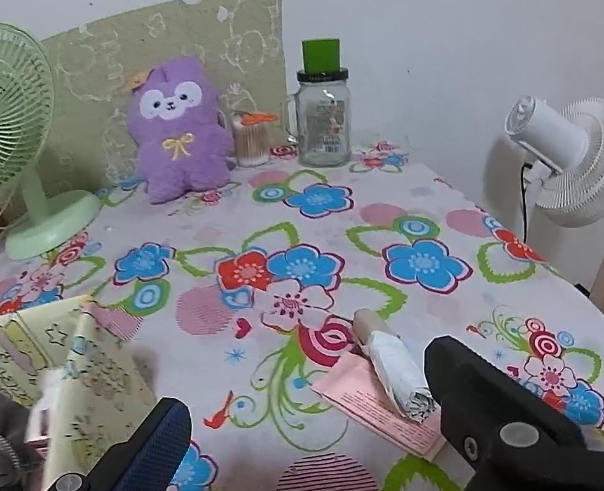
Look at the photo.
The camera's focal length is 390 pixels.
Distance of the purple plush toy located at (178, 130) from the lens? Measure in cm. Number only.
50.6
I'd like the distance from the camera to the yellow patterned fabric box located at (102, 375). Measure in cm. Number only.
17.5
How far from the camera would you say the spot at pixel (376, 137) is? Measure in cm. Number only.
68.2
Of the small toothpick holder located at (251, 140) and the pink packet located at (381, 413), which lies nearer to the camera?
pink packet
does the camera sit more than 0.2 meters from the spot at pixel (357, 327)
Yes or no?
Yes
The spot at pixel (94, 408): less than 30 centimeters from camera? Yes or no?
Yes
